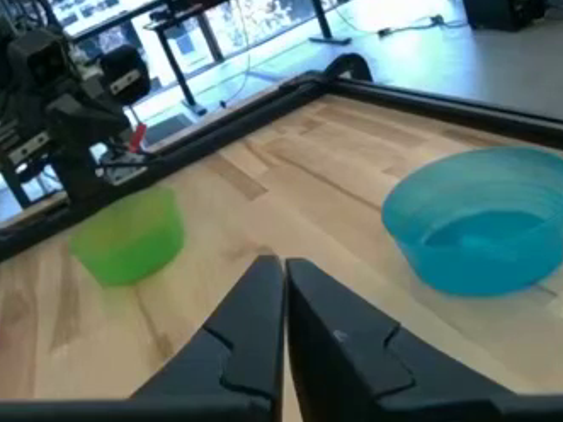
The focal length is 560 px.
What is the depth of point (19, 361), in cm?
48.6
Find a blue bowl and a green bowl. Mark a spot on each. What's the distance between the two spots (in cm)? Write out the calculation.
Blue bowl: at (477, 215), depth ~ 40.3 cm
Green bowl: at (145, 239), depth ~ 52.3 cm
Gap across the image ~ 26.4 cm
Depth gap = 52.3 - 40.3 = 12.0 cm
Distance = sqrt(gap across the image**2 + depth gap**2) = sqrt(26.4**2 + 12.0**2) = 29.0 cm
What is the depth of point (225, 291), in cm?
46.0
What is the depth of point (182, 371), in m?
0.063
